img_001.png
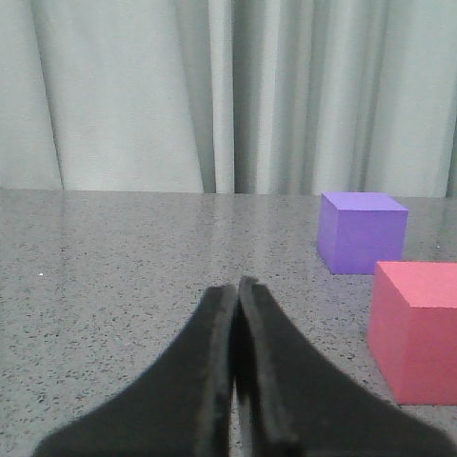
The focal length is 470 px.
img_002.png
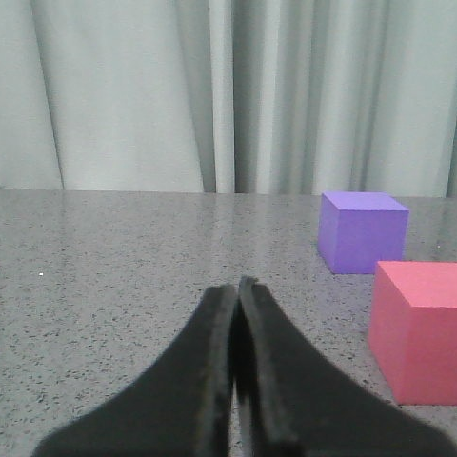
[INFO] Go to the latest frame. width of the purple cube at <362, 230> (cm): 8
